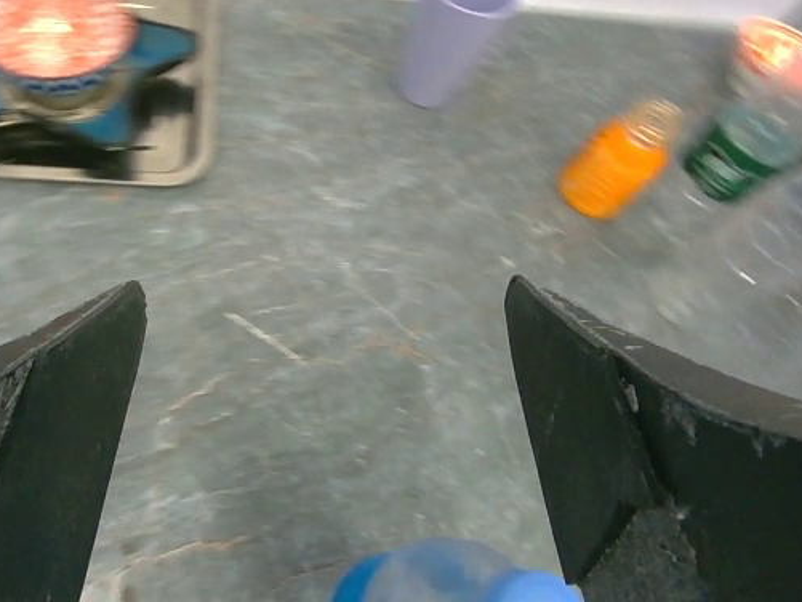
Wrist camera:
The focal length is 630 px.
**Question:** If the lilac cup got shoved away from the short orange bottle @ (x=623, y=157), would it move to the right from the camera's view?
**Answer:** no

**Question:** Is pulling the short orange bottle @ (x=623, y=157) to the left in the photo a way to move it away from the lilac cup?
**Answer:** no

